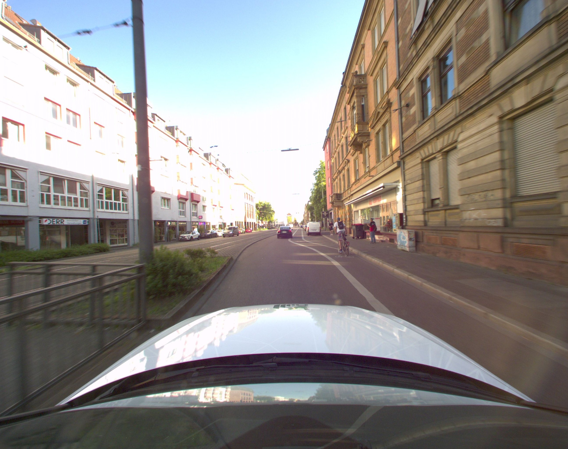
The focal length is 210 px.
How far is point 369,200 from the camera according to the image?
54.9 ft

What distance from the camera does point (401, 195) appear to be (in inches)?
452

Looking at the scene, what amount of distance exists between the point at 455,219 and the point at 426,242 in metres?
1.80

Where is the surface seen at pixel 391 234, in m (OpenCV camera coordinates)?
(6.48, 0.72, 13.34)

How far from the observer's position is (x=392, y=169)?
1211 centimetres

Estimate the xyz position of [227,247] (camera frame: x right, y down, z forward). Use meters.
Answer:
(-4.52, 1.80, 15.91)

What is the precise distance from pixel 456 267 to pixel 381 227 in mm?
8585

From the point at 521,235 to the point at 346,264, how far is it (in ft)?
15.9

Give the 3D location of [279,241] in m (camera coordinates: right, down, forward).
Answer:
(-0.82, 1.81, 22.04)

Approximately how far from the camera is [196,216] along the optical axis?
4002cm

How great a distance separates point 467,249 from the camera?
7.01 m

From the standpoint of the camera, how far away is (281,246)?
1586 centimetres

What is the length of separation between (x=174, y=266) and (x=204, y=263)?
2412mm

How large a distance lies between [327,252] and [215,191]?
40.5 m

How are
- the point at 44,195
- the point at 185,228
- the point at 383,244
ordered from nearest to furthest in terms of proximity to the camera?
the point at 383,244 → the point at 44,195 → the point at 185,228

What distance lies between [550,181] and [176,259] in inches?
345

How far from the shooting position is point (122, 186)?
23.3 metres

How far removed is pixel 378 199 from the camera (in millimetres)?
14724

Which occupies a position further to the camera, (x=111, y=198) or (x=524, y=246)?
(x=111, y=198)

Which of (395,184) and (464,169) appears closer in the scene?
(464,169)

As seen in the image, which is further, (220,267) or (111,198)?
(111,198)

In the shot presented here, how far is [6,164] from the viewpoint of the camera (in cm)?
1404

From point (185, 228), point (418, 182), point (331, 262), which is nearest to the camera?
point (331, 262)
